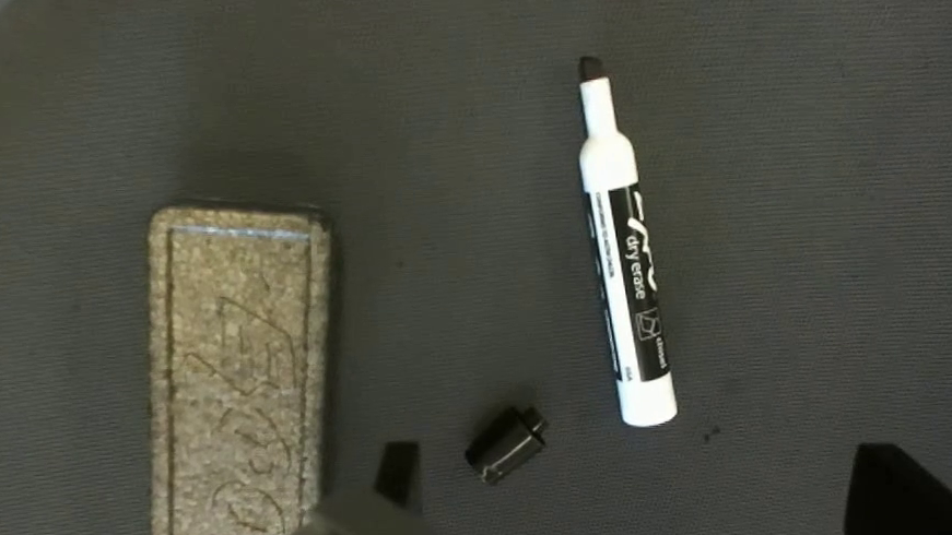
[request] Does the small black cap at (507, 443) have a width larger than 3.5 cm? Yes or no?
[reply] No.
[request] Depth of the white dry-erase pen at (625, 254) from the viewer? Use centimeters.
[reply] 26.1 cm.
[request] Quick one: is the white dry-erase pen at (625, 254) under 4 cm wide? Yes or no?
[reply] Yes.
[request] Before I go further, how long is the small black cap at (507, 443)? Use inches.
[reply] 1.2 in.
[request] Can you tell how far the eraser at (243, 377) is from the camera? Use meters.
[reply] 0.241 m.
